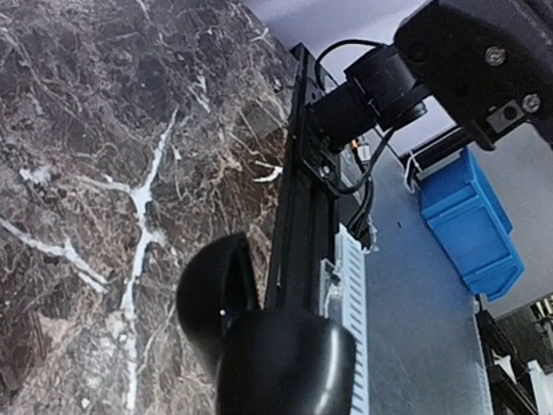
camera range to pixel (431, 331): 53.4 cm
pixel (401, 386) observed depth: 40.7 cm
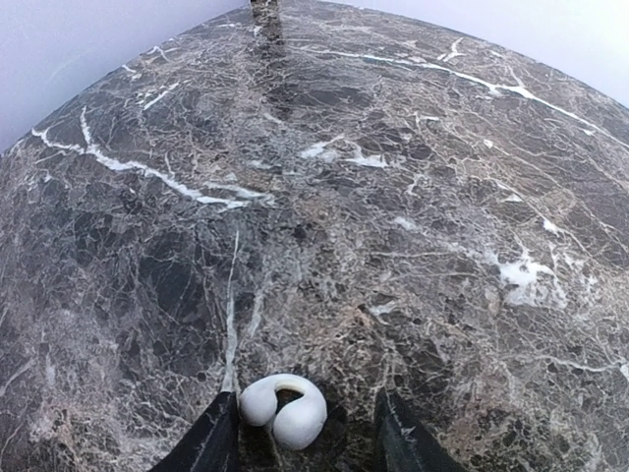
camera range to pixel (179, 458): 5.8 cm
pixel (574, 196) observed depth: 13.8 cm
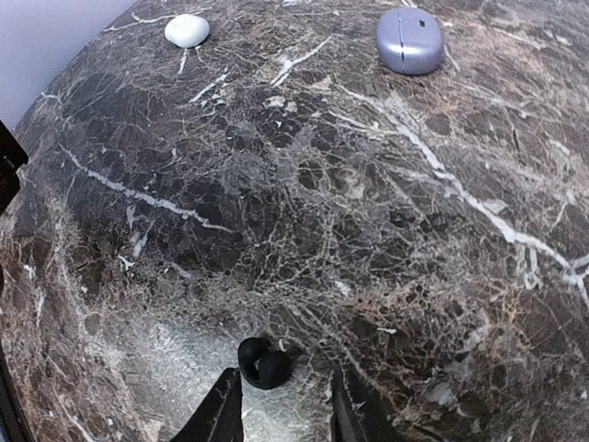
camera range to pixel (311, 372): 13.4 cm
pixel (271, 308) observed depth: 15.2 cm
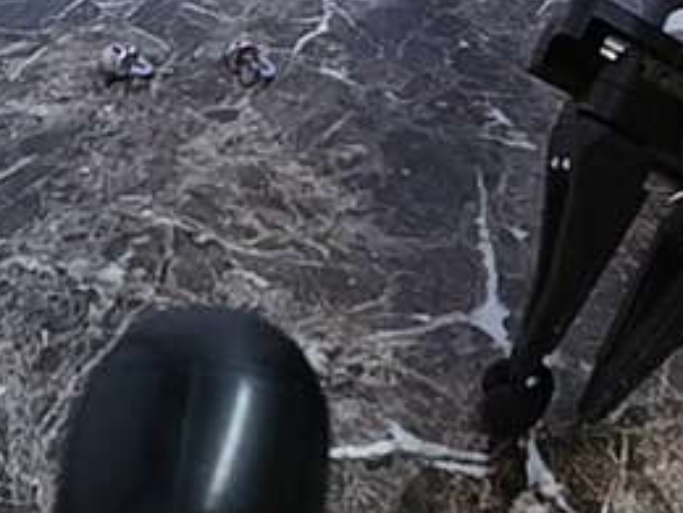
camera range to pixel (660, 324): 23.5 cm
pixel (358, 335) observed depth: 29.6 cm
